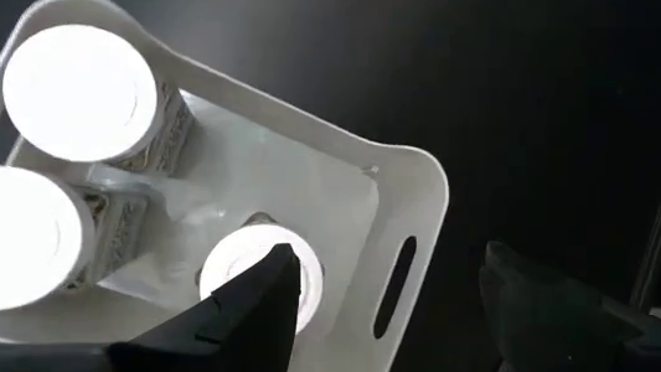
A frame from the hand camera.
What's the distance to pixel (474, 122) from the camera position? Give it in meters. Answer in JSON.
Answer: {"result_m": 0.299}
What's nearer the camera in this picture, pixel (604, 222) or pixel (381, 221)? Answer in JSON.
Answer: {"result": "pixel (381, 221)"}
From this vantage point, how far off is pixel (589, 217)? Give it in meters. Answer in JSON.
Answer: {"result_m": 0.320}
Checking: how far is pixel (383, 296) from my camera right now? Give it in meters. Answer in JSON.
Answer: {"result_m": 0.224}
